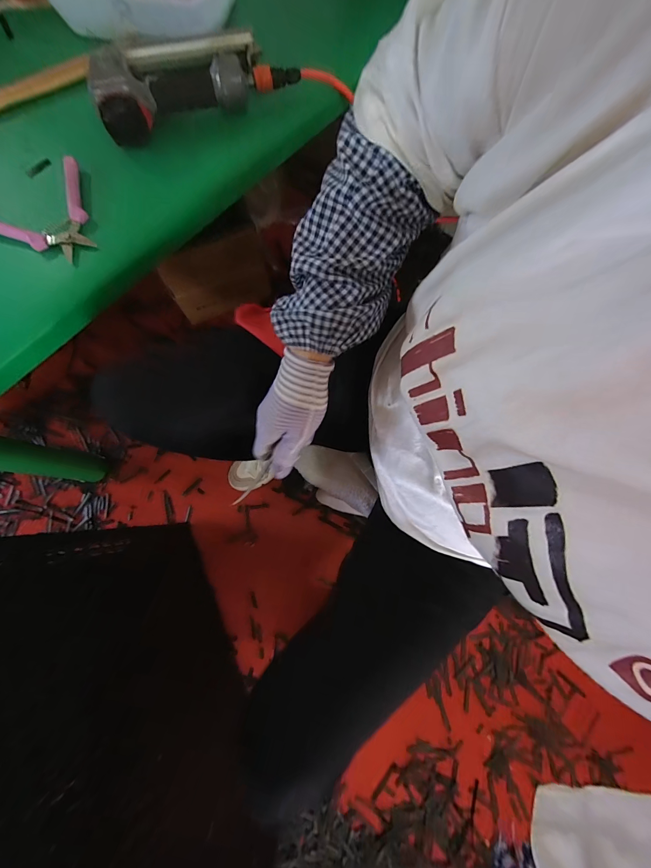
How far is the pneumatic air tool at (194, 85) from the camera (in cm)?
44.5
